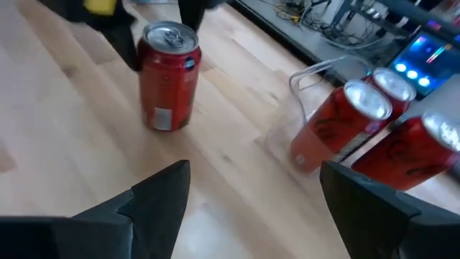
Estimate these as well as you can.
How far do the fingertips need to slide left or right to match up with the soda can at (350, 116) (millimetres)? Roughly 107 mm to the right for the soda can at (350, 116).
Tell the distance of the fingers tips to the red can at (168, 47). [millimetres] Roughly 167 mm.
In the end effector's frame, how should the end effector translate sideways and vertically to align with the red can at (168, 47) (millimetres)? Aligning the claw with the red can at (168, 47) in the tool frame takes 73 mm to the left and 52 mm up.
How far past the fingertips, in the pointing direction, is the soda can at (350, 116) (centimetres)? Roughly 12.9 cm.
